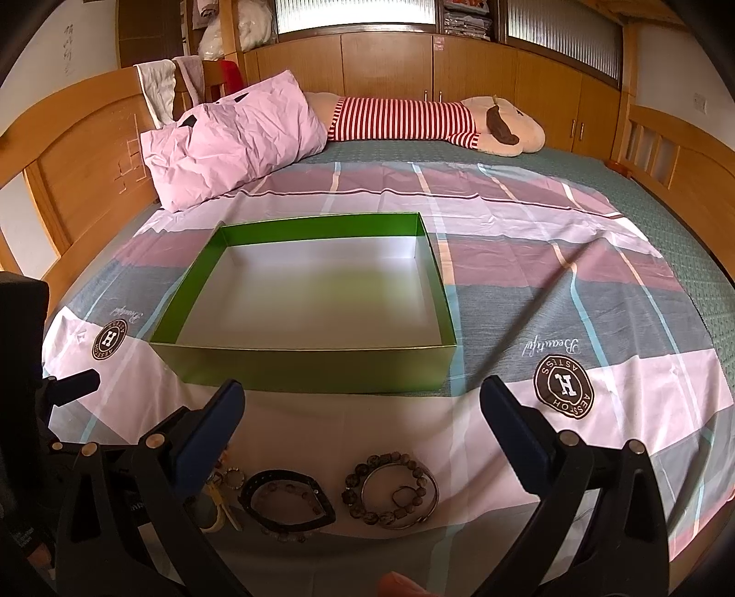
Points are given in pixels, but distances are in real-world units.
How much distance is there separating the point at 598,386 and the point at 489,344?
0.477ft

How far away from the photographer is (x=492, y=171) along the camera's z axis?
63.9cm

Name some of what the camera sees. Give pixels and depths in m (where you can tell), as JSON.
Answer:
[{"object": "pink pillow", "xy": [230, 142], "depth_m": 0.572}, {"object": "brown bead bracelet", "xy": [391, 489]}, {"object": "black strap bracelet", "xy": [287, 503]}]

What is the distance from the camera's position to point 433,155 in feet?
2.457

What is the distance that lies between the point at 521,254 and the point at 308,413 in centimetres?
37.1

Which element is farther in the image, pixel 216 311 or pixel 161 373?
pixel 216 311

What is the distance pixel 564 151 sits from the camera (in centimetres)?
97.6

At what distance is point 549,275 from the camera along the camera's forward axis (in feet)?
1.141

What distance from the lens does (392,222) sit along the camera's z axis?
0.347m

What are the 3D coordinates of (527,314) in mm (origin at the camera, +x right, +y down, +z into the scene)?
(197, 18, 298)

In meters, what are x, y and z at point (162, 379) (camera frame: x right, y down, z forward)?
(-0.231, 0.092, 0.258)

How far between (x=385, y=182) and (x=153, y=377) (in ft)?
1.868

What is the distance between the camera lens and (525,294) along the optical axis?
1.073 ft

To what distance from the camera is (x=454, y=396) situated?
24.0 cm

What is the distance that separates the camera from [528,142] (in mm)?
771

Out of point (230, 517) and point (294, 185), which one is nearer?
point (230, 517)

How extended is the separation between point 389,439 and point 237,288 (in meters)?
0.276
